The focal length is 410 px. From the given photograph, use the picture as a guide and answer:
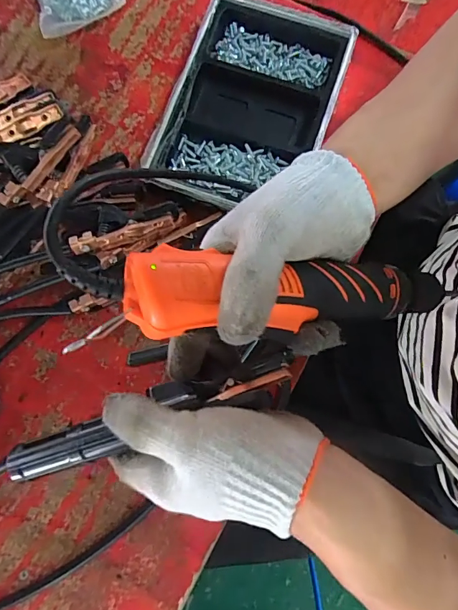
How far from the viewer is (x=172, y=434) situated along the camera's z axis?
23.3 cm

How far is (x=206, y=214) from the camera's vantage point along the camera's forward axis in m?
0.408

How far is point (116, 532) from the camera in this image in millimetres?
380

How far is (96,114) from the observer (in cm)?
44.8

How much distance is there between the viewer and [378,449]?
431mm

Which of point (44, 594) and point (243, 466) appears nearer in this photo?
point (243, 466)

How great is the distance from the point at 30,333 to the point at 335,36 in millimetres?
433

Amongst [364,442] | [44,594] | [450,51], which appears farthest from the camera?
[364,442]

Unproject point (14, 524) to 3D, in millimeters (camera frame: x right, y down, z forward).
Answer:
(-195, 200, 387)

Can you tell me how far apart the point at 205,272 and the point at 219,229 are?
0.046 metres

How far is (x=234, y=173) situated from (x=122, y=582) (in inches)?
15.39

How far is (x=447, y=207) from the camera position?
48.9cm

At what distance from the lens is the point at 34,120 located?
40.5 centimetres

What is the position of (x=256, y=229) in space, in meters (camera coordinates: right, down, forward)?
(0.015, -0.040, 0.213)

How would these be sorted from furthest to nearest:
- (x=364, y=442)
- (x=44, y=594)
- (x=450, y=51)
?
(x=364, y=442) > (x=44, y=594) > (x=450, y=51)

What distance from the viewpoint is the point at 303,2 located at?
46.3 cm

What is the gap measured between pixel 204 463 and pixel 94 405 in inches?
8.40

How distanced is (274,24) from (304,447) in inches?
16.70

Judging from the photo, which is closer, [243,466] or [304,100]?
[243,466]

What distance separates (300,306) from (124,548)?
0.951ft

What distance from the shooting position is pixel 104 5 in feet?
1.503

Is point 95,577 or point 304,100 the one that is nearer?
point 95,577

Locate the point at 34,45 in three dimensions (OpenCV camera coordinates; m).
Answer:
(-0.213, -0.285, 0.458)
